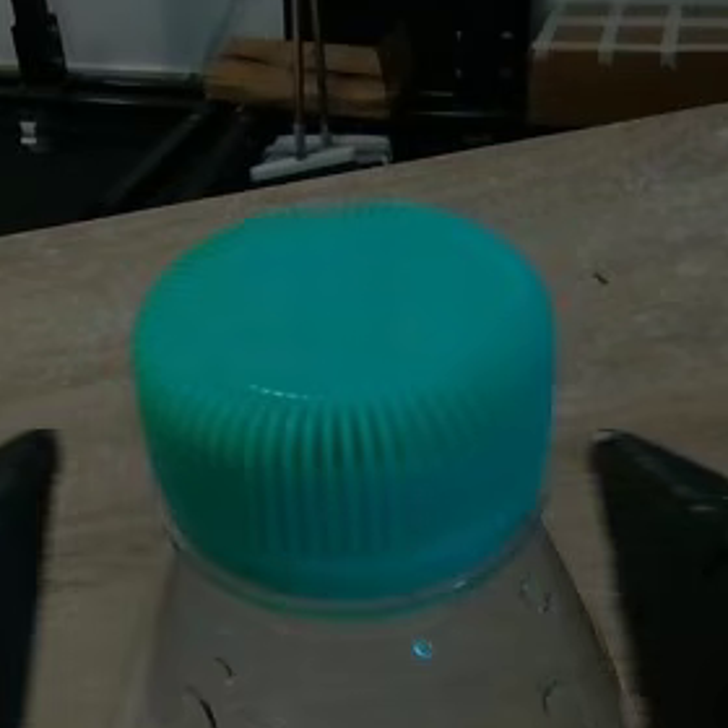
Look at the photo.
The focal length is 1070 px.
The distance from the camera to the bottle is 6.8 centimeters.
The span of the teal cap from edge to edge is 2.8 centimeters.
The distance between the lens and the teal cap is 7.1 centimeters.
